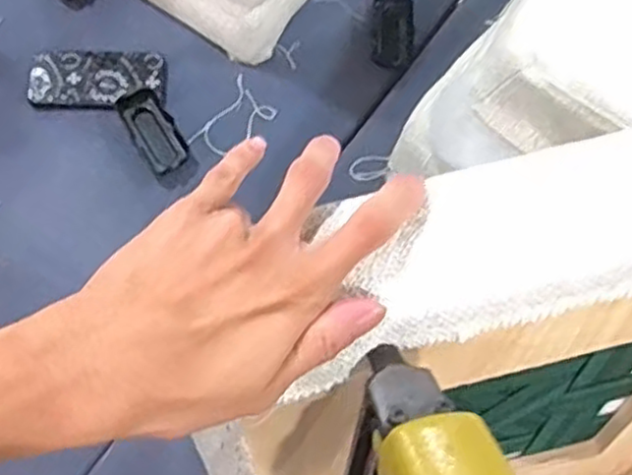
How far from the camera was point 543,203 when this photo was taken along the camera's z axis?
0.35 metres

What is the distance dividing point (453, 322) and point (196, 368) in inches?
4.94

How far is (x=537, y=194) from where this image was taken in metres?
0.35

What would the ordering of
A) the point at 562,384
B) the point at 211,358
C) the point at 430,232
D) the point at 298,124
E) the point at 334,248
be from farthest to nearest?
1. the point at 298,124
2. the point at 562,384
3. the point at 430,232
4. the point at 334,248
5. the point at 211,358

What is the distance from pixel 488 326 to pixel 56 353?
7.71 inches

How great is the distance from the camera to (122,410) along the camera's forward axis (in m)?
0.25

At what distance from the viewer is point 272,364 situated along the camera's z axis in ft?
0.92

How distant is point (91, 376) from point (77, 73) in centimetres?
69.5

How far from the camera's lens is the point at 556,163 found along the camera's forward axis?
1.187ft

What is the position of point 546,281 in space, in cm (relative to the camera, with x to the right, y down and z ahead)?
(10.2, 2.0, 32.7)

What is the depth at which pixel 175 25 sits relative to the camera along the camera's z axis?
0.92 metres

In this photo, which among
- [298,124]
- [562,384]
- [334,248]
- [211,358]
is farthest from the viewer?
[298,124]

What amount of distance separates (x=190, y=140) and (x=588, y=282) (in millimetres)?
592

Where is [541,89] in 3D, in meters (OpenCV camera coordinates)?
(0.192, -0.127, 0.639)

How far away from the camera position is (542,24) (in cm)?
65.0

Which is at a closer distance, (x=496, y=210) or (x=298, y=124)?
(x=496, y=210)

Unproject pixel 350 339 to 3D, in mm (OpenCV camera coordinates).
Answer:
(14, 43, 303)

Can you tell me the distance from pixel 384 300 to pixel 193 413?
0.320ft

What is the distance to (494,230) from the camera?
1.115ft

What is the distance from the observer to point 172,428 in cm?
26.7

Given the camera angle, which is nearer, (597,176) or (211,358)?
(211,358)

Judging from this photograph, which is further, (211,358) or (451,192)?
(451,192)

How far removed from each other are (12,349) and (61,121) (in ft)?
2.10
